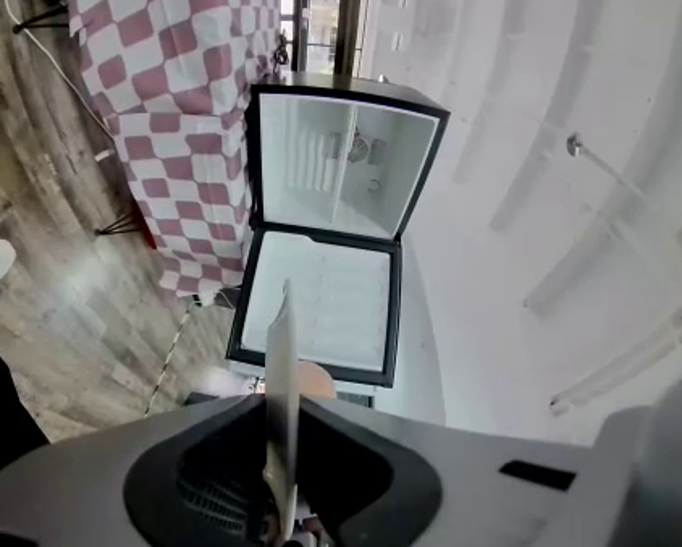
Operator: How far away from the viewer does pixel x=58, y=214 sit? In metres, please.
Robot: 0.509 metres
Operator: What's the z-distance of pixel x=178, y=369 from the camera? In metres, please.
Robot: 1.651 metres
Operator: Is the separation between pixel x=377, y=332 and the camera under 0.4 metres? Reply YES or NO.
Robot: NO
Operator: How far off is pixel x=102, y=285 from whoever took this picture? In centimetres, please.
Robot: 79.5 centimetres
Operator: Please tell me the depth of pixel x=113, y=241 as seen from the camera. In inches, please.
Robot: 33.3 inches
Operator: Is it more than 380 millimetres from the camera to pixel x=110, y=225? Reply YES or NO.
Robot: YES
